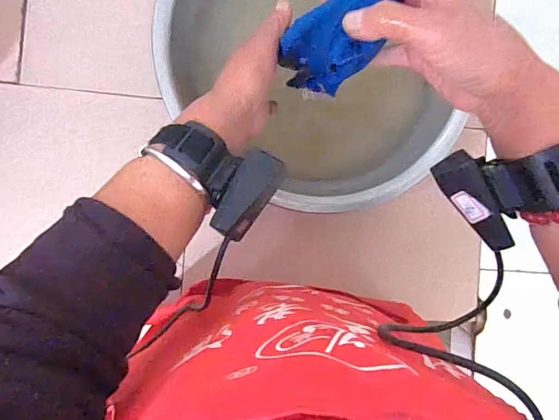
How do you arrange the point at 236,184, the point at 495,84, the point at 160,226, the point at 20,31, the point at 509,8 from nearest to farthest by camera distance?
the point at 495,84 → the point at 160,226 → the point at 236,184 → the point at 20,31 → the point at 509,8

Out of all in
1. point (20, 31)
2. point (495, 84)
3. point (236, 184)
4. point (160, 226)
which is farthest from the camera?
point (20, 31)

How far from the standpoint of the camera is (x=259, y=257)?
606 mm

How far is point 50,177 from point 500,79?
52.1 cm

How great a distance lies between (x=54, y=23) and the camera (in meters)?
0.49

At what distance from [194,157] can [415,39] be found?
174mm

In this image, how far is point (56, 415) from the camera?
23.3cm

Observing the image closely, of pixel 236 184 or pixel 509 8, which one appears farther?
pixel 509 8

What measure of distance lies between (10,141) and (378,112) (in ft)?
1.48

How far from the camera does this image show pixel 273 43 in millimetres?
347

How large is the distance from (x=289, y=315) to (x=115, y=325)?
106 mm

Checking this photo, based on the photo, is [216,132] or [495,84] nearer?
[495,84]

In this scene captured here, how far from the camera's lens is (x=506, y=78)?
0.23 metres

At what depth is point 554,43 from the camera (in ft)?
1.94

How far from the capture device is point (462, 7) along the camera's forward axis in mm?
233

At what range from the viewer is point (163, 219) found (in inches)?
11.56

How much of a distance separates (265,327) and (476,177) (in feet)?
0.55

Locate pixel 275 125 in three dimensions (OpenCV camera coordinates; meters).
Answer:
(-0.004, -0.111, 0.533)

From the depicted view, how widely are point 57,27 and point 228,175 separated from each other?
0.34 meters

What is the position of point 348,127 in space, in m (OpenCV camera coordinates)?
(0.092, -0.112, 0.546)

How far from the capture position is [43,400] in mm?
229

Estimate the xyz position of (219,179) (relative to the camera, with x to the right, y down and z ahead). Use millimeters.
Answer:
(-45, -25, 322)

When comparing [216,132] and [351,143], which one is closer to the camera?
[216,132]
